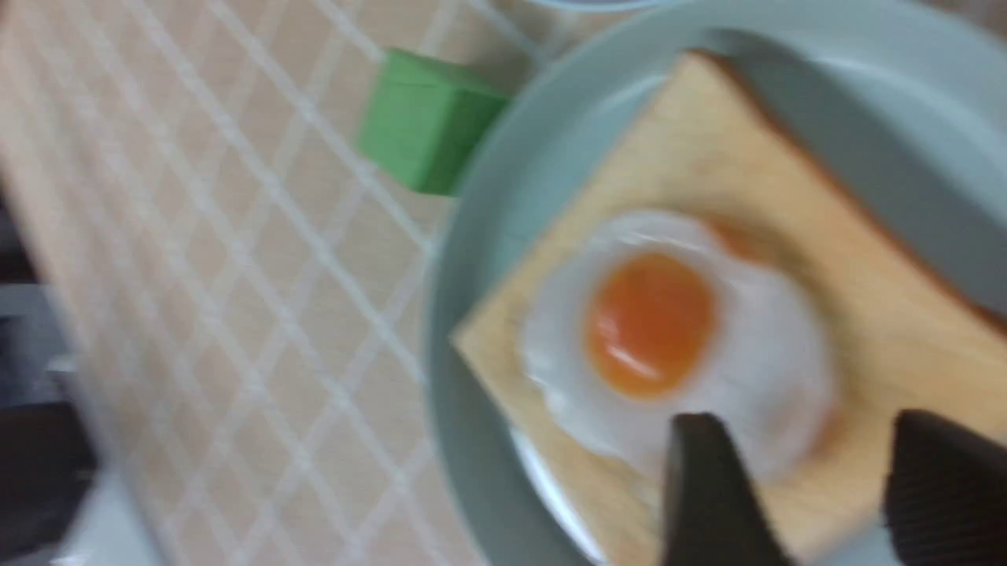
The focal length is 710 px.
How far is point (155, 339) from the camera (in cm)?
39.5
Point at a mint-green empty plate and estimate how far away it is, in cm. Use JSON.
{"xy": [443, 328], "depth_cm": 24.0}
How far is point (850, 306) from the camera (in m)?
0.160
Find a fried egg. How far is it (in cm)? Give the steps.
Position in the image: (653, 322)
Endpoints: (564, 263), (801, 457)
Apparent span = √((801 − 564)² + (457 − 263)²) = 306 px
Actual span ≈ 8.0 cm
Distance = focal length × actual span / apparent span = 710 × 8.0 / 306 = 18.6 cm
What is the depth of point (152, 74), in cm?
38.6
